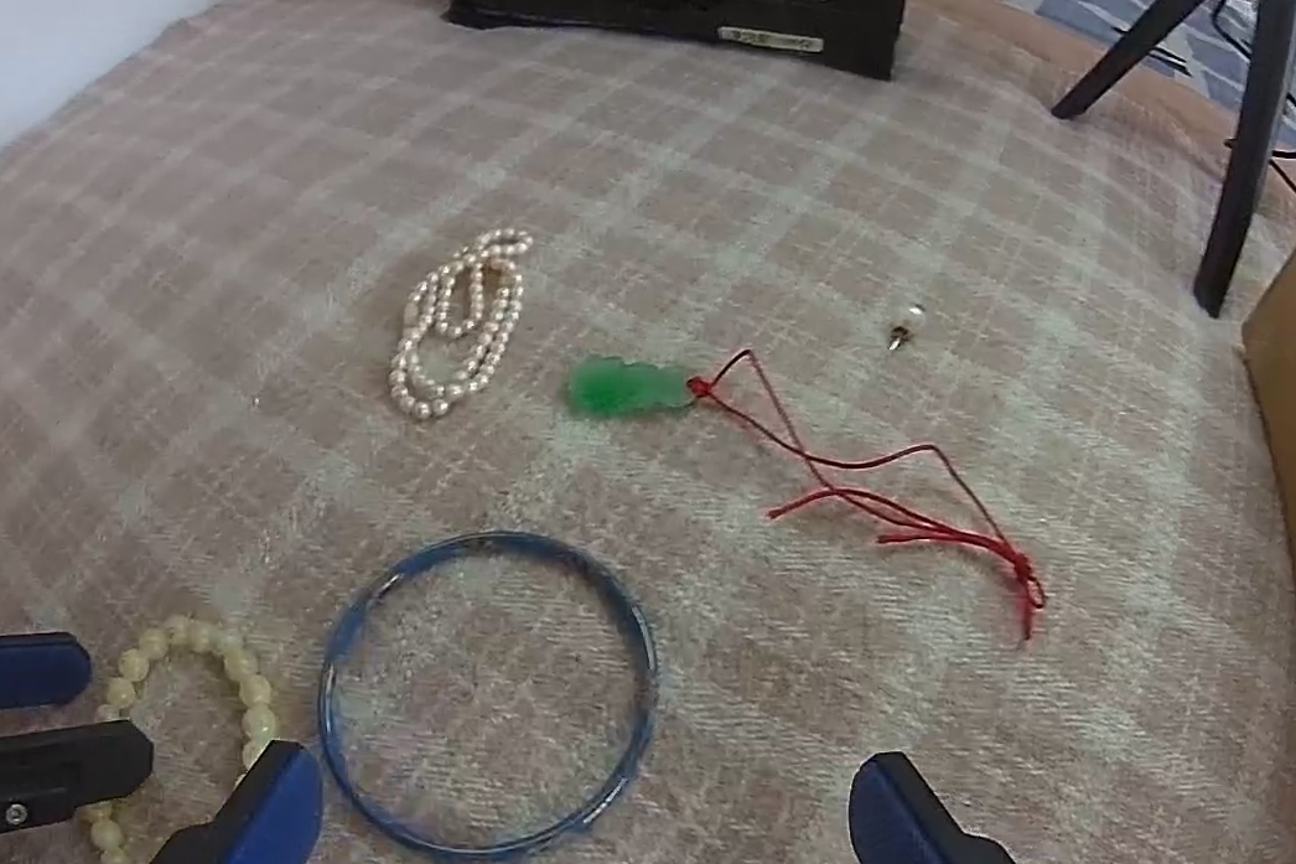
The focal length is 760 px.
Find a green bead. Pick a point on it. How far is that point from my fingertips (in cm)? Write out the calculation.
Where the fingertips would meet: at (584, 752), depth: about 12.9 cm
Green bead: at (604, 388), depth: about 18.6 cm
Ahead = object depth - fingertip depth = 18.6 - 12.9 = 5.7 cm
Right of the fingertips: about 0.5 cm
Down from the fingertips: about -7.4 cm
Total distance = sqrt(ahead^2 + right^2 + down^2) = sqrt(5.7^2 + 0.5^2 + (-7.4)^2) = 9.4 cm
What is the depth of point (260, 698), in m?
0.153
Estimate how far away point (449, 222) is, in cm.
22.8
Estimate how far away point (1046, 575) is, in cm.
15.3
